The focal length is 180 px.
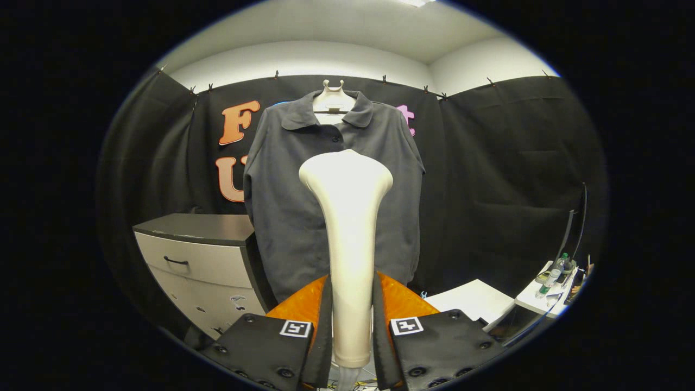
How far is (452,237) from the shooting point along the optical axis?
1147 millimetres

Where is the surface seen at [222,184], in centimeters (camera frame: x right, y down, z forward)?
(-86.6, -14.0, 95.9)

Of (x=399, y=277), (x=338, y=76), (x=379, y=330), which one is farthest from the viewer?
(x=338, y=76)

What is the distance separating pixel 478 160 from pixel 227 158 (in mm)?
1697

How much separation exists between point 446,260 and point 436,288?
31.3cm

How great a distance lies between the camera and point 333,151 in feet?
1.32

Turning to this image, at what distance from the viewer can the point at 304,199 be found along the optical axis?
39.8 centimetres

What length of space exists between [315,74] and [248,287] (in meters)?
1.51

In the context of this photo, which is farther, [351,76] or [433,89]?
[433,89]

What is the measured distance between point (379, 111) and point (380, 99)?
0.82 m

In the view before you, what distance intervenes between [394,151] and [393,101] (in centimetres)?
96.0

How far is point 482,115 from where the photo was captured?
0.85 metres

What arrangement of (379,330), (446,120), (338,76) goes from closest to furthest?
(379,330) < (338,76) < (446,120)

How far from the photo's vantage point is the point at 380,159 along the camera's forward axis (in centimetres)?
43.5

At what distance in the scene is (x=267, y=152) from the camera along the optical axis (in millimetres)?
380

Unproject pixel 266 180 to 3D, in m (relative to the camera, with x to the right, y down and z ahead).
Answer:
(-0.198, -0.060, 0.378)

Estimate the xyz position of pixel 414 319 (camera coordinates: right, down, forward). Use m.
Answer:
(0.030, 0.065, 0.064)

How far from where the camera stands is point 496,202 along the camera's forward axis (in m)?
0.86

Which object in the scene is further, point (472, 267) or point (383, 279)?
point (472, 267)

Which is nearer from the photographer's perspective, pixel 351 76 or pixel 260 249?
pixel 260 249

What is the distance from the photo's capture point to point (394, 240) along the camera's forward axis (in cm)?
42.1

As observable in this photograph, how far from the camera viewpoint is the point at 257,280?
0.39 meters

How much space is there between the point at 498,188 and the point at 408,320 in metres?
1.21
